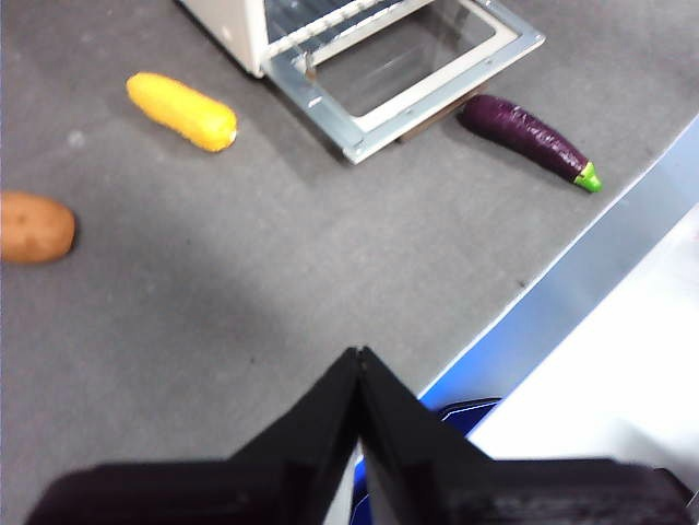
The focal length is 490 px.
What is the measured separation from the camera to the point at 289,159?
52.8 cm

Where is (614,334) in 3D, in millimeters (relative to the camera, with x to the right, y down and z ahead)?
(239, 66, 465)

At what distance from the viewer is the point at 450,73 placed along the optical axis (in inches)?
21.37

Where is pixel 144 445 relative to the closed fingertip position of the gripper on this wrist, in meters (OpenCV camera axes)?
(-0.170, 0.115, 0.272)

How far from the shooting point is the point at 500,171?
0.544 meters

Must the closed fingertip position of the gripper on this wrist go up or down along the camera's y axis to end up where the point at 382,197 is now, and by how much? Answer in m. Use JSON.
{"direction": "up", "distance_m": 0.098}

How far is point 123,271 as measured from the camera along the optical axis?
18.06 inches

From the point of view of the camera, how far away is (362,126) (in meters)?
0.501

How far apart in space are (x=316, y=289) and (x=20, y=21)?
48.8 cm

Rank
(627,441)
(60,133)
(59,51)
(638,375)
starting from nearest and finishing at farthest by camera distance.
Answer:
(627,441)
(638,375)
(60,133)
(59,51)

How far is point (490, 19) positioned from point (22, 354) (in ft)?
1.992

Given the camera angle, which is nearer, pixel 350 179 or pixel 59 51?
pixel 350 179

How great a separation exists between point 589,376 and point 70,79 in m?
0.613

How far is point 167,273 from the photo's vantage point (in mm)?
461

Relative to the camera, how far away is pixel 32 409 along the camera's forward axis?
401 mm

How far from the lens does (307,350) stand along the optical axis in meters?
0.440

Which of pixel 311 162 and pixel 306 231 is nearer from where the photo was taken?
pixel 306 231

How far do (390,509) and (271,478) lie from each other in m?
0.038

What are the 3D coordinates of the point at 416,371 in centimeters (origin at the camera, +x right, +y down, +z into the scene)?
(5.2, 9.6, 43.9)

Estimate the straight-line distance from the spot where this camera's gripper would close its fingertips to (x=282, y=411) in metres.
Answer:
0.314

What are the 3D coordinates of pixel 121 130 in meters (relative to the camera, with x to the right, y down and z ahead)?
(-0.249, -0.140, 0.525)

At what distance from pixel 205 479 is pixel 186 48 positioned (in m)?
0.622

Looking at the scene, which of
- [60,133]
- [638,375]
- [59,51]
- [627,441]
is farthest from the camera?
[59,51]

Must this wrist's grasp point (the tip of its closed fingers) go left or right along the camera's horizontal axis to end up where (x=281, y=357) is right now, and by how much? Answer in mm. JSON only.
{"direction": "left", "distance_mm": 68}

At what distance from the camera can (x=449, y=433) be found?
8.6 cm

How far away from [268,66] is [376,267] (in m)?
0.248
